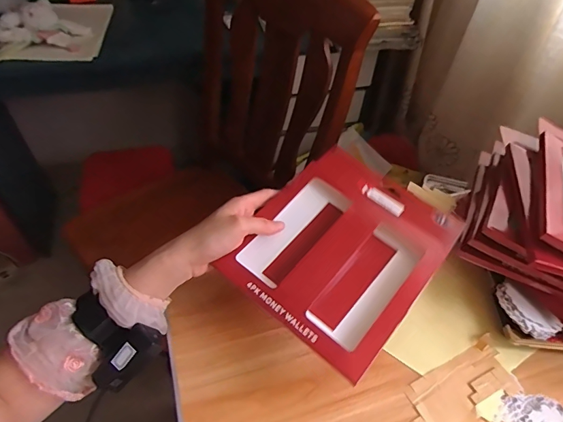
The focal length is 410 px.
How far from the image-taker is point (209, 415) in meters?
0.42

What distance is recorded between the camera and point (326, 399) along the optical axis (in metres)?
0.44

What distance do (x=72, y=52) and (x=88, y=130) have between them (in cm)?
31.8

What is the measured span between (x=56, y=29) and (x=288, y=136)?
590mm

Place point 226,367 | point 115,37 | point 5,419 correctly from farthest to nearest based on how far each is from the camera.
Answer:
1. point 115,37
2. point 226,367
3. point 5,419

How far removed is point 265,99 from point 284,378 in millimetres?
704

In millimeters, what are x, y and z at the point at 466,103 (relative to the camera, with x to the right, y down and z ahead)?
(507, -293, 1123)

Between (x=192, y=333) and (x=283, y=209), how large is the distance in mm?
179

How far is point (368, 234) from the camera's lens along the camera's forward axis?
0.46m

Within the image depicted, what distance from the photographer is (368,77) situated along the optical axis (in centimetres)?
121.0

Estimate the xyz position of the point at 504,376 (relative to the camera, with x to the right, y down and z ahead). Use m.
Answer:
(0.252, 0.187, 0.463)

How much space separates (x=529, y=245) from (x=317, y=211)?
0.769 feet

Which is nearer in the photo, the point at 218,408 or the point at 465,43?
the point at 218,408

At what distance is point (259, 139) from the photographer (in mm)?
1047

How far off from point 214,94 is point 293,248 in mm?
699

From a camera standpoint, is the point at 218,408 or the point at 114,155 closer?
the point at 218,408

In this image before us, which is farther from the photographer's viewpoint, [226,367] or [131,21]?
[131,21]

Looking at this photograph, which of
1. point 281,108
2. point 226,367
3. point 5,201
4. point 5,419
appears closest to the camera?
point 5,419

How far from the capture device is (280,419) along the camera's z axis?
423mm

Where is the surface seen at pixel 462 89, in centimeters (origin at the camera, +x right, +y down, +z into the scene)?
(48.8, -32.7, 110.4)

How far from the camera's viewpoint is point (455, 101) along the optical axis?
44.85 inches

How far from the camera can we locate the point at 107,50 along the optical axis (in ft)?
3.22

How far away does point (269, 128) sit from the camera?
1012mm
